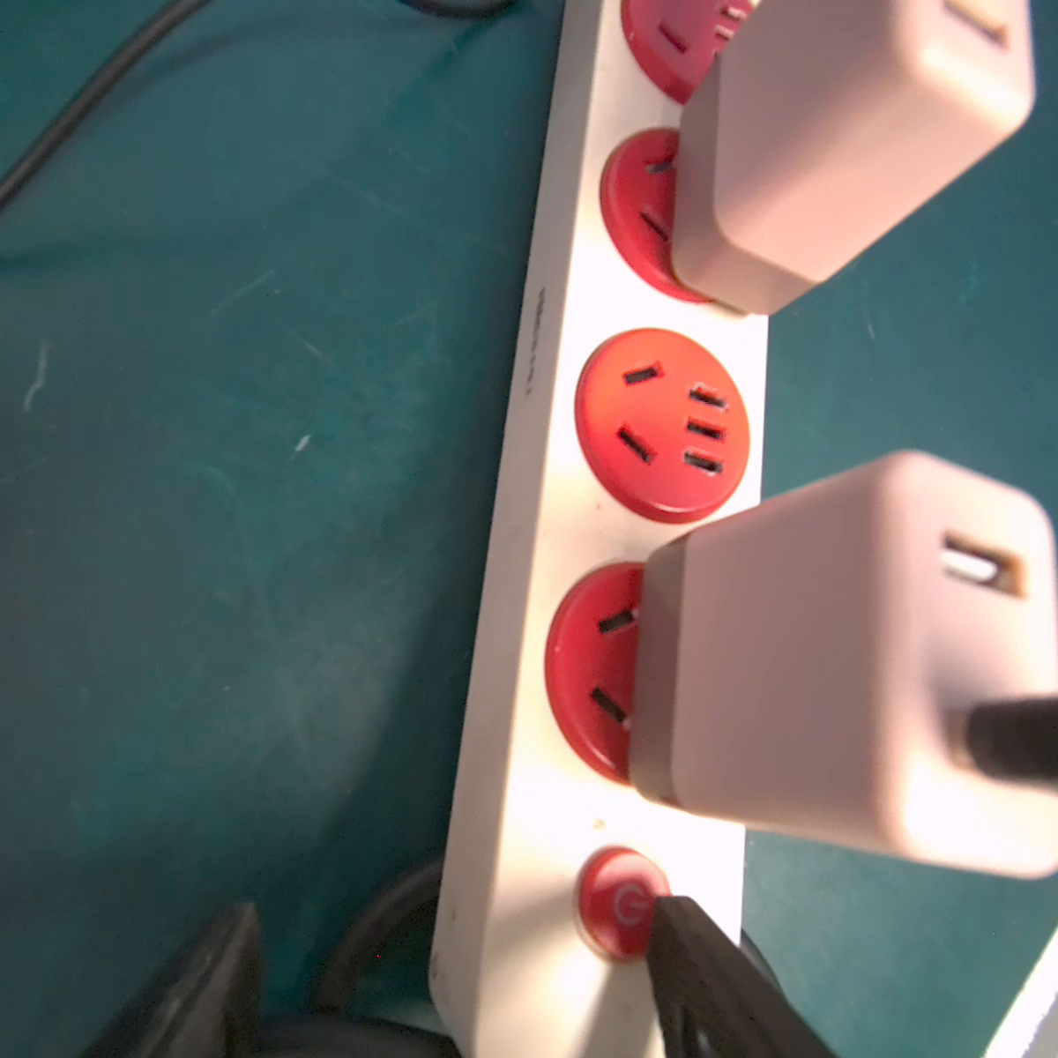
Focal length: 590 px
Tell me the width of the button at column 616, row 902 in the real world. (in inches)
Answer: approx. 0.5 in
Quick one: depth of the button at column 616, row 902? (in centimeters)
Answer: approx. 9.1 cm
